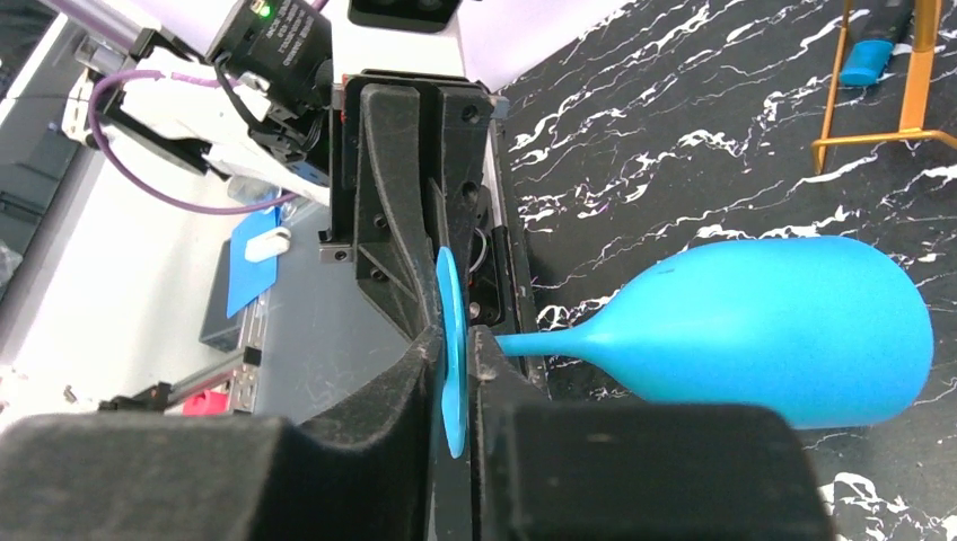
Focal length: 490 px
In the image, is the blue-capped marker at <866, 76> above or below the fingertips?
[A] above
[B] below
[A] above
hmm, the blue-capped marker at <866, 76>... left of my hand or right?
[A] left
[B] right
[B] right
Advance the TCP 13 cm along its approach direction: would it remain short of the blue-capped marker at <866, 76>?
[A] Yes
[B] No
[A] Yes
